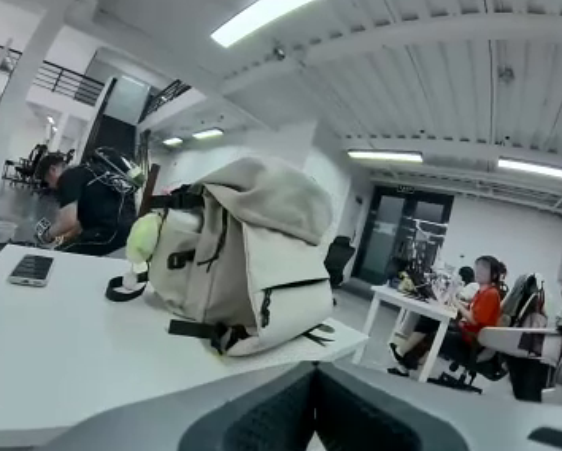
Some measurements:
Tell me the distance from the viewpoint to the surface at <407, 219>. (Unit: cm)
=> 455 cm.
From this vantage point, how far off is the surface at <424, 51> in cm?
=> 172 cm.
I want to know how far the surface at <211, 305> is from the camera. (Unit: cm)
=> 42 cm.
How far back from the lens is the surface at <458, 183> in cm?
=> 383 cm.
Is the surface at <383, 86> at less than 600 cm from the camera?
=> Yes.
Depth estimate for the surface at <361, 242>, please. (Unit: cm)
=> 508 cm.
Would you say the surface at <410, 323> sits under 530 cm away from the camera?
=> Yes.
